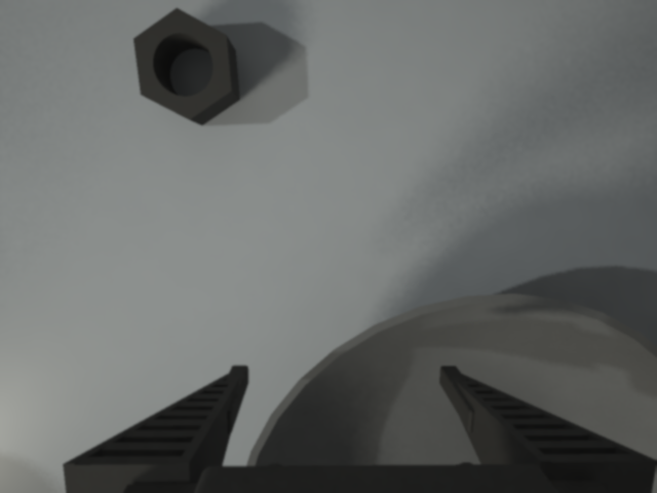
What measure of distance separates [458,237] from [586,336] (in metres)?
0.061

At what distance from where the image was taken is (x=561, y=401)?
176 millimetres

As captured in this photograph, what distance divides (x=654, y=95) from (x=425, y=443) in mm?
180

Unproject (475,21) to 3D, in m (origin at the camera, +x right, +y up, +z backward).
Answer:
(0.058, 0.089, -0.153)

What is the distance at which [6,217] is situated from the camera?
0.159 m

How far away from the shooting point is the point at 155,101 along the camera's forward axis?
0.138 meters

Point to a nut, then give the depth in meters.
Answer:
[161, 59], 0.141 meters

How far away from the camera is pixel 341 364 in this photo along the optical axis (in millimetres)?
148

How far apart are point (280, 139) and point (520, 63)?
10.2 cm

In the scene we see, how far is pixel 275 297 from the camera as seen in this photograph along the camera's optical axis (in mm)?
170

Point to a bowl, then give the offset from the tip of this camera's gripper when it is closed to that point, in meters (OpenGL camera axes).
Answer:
(488,345), offset (0.063, 0.001, -0.035)

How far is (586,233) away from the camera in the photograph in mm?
170

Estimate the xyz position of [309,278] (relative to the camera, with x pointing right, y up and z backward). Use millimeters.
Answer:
(-8, -14, -169)

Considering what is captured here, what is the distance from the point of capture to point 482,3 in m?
0.152

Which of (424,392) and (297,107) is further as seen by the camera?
(424,392)

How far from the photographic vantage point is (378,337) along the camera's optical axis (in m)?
0.145

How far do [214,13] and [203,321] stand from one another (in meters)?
0.125

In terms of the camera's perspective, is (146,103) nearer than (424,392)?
Yes
